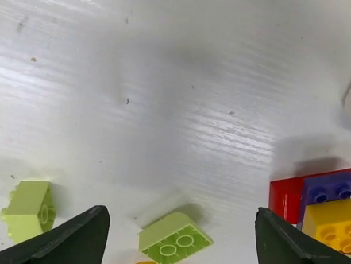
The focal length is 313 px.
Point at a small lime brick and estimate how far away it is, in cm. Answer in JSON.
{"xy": [28, 211], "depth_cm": 19.1}
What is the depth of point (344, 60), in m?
0.176
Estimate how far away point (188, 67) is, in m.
0.170
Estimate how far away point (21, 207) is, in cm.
19.2
